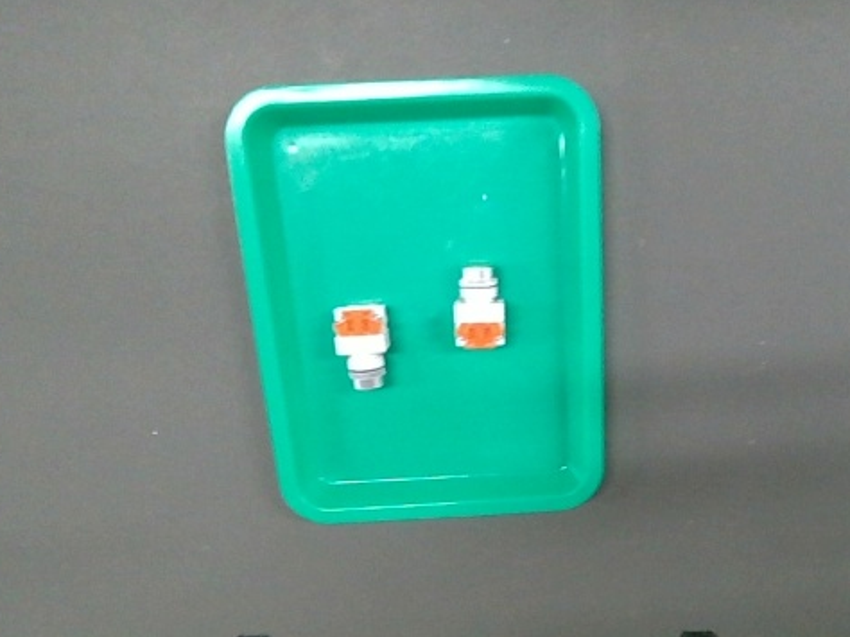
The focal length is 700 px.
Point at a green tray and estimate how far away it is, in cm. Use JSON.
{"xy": [372, 189], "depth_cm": 52.5}
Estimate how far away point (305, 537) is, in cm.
61.1
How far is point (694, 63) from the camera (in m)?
0.509
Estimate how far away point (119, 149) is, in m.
0.511
